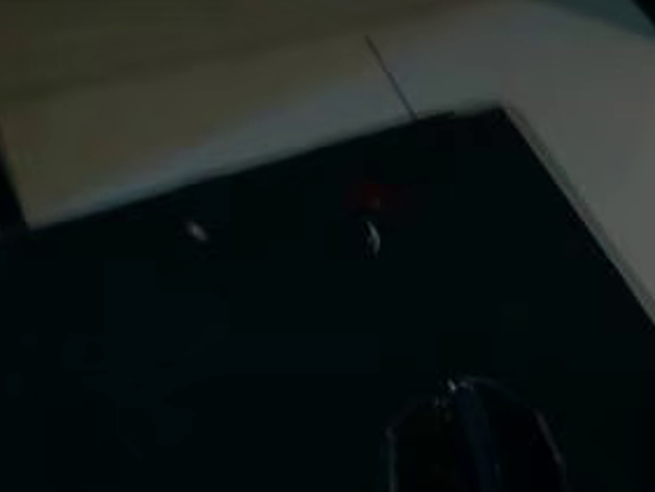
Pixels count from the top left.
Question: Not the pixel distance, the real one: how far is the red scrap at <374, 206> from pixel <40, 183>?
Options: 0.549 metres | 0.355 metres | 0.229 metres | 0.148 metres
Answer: 0.355 metres

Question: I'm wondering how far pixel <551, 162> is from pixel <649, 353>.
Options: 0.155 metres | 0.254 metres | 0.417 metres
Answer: 0.254 metres

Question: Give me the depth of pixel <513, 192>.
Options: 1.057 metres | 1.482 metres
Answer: 1.057 metres

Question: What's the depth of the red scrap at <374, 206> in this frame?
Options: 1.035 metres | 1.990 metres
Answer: 1.035 metres

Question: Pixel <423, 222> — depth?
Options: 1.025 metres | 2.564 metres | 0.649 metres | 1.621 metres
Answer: 1.025 metres

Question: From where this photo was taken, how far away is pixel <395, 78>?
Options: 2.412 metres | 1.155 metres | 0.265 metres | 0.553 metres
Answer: 1.155 metres

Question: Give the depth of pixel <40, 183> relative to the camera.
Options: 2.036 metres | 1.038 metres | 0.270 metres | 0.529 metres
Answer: 1.038 metres

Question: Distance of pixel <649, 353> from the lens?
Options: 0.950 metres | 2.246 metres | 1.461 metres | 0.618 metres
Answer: 0.950 metres

